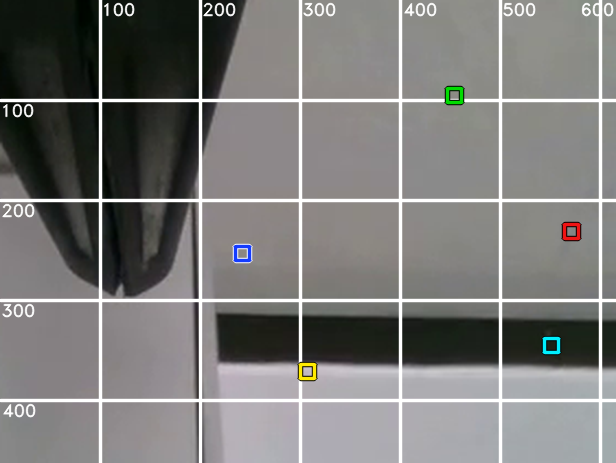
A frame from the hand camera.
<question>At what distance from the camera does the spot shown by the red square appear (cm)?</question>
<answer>72.7 centimeters</answer>
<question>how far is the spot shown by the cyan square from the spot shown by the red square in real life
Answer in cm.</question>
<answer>11.1 centimeters</answer>
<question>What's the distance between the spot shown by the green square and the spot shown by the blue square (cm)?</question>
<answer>23.3 centimeters</answer>
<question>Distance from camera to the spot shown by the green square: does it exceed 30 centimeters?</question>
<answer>Yes</answer>
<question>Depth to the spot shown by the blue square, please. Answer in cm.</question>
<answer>68.2 centimeters</answer>
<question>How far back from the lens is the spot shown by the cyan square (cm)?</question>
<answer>73.8 centimeters</answer>
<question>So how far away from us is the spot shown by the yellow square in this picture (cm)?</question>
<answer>67.8 centimeters</answer>
